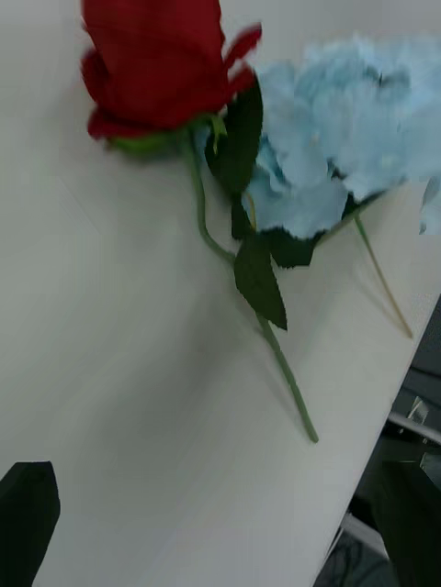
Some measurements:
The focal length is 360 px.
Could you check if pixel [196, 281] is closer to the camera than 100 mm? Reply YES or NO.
NO
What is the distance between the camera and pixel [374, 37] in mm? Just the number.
330
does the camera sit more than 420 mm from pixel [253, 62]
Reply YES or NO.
NO
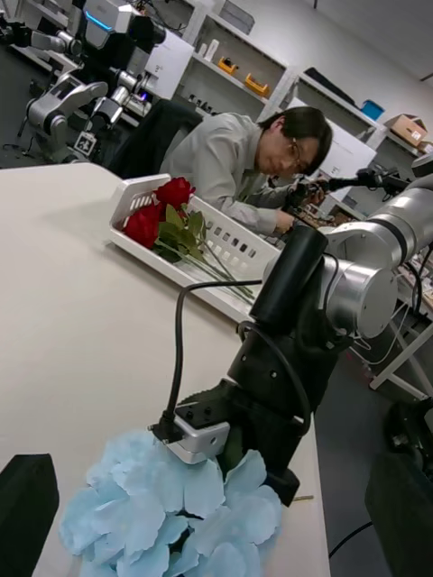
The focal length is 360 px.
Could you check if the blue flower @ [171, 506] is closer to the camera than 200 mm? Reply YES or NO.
NO
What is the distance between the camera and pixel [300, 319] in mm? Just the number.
305
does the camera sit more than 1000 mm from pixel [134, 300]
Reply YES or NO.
NO
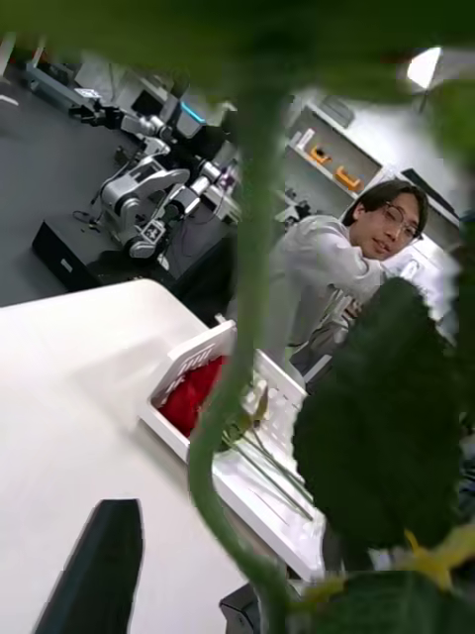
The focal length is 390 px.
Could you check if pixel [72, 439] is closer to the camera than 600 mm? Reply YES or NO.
YES
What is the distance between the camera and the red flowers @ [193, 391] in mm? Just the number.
589
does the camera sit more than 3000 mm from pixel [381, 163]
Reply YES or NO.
YES
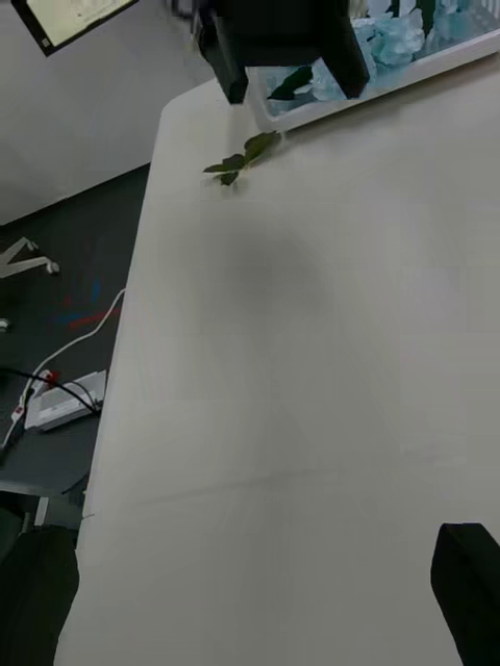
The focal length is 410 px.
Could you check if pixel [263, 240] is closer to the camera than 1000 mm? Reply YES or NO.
YES
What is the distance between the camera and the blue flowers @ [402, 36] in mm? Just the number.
506
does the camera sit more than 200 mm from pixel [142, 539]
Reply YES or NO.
YES
